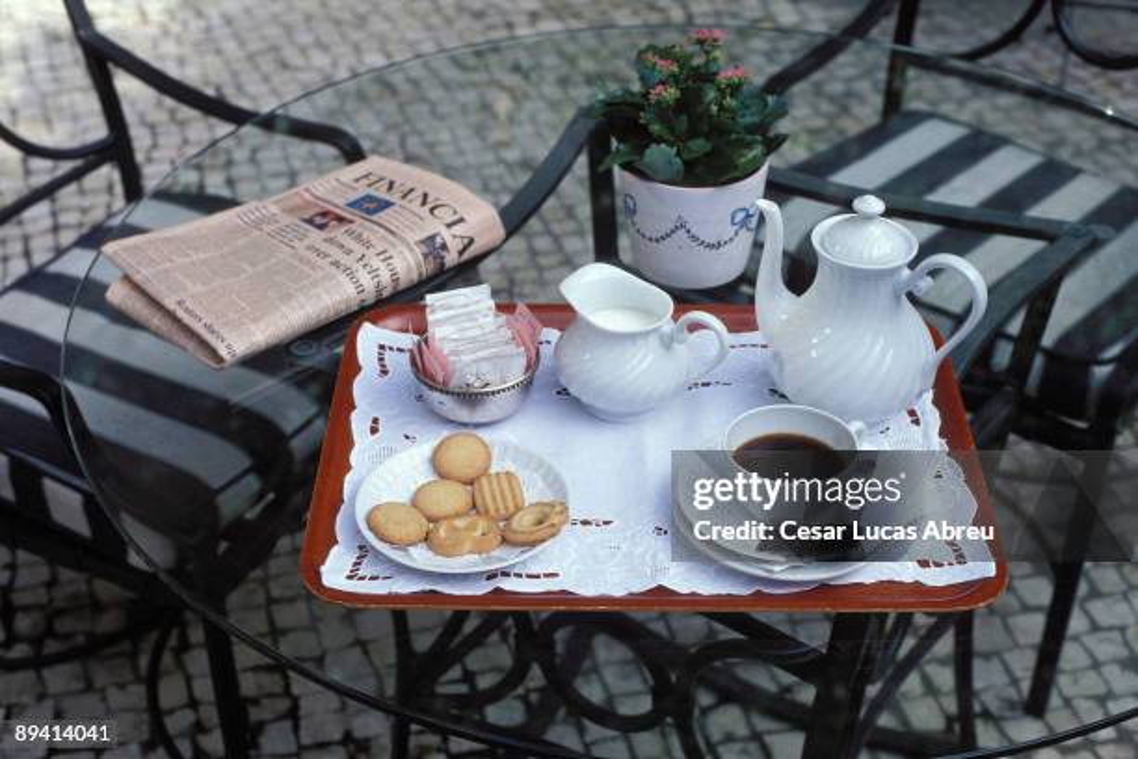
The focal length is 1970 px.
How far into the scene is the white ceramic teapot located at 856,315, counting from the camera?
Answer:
Somewhere near 4.7 feet.
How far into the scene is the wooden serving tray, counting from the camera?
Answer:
Somewhere near 4.5 feet.
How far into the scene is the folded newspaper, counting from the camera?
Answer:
Somewhere near 5.5 feet.
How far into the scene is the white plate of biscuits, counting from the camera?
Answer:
Somewhere near 4.6 feet.
